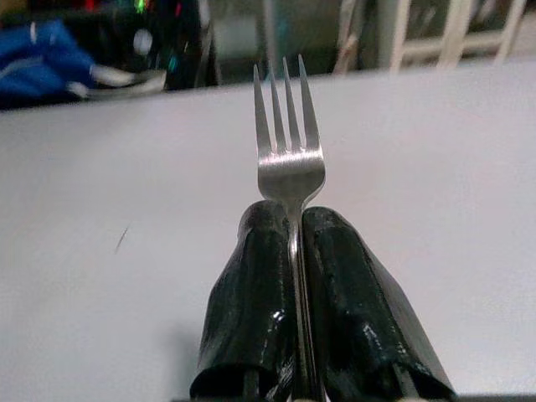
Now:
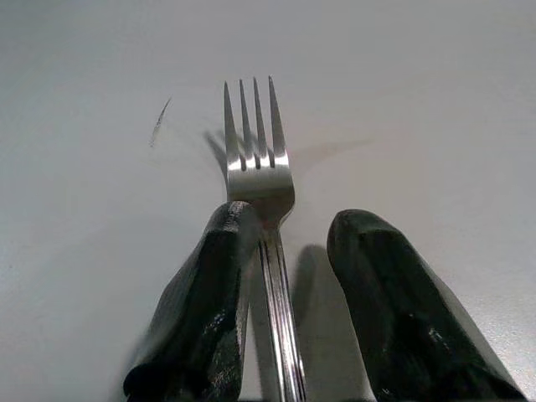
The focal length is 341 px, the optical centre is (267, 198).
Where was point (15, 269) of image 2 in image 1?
[28, 325]
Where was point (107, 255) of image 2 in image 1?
[79, 313]
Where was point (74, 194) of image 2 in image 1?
[64, 285]
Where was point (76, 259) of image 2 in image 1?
[62, 316]
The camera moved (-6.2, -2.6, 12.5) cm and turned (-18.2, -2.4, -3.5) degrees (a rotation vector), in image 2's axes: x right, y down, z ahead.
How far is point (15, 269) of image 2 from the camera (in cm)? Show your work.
Same point in image 1: (28, 325)
Lens distortion: small
Without the rotation = (28, 325) rotated by (18.2, 2.4, 3.5) degrees = (58, 197)
Parallax in y = 197 − 269 = -72 px
Pixels from centre = 197 − 198 = -1 px
Depth = (focal length × move down − pixels from centre × move ahead) ÷ parallax = (341 × (-2.6) − (-1) × 12.5) ÷ (-72) = (-886.6 − (-12.5)) ÷ (-72) = -874.1 ÷ (-72) = 12.1 cm
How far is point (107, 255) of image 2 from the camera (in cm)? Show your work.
Same point in image 1: (79, 313)
Lens distortion: small
Without the rotation = (79, 313) rotated by (18.2, 2.4, 3.5) degrees = (103, 189)
Parallax in y = 189 − 255 = -66 px
Pixels from centre = 189 − 198 = -9 px
Depth = (focal length × move down − pixels from centre × move ahead) ÷ parallax = (341 × (-2.6) − (-9) × 12.5) ÷ (-66) = (-886.6 − (-112.5)) ÷ (-66) = -774.1 ÷ (-66) = 11.7 cm
